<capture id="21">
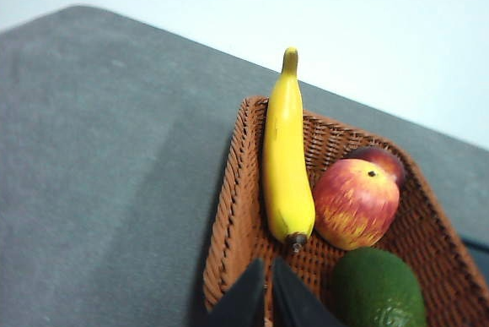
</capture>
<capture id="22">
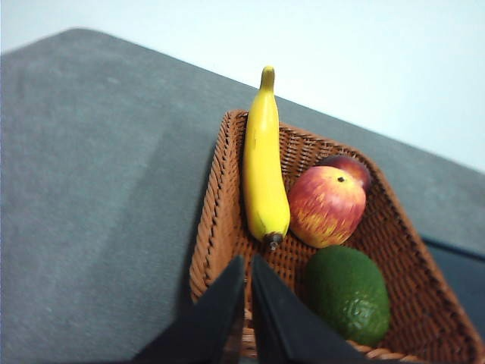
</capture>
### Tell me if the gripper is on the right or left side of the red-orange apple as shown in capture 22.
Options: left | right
left

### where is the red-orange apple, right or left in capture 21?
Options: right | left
right

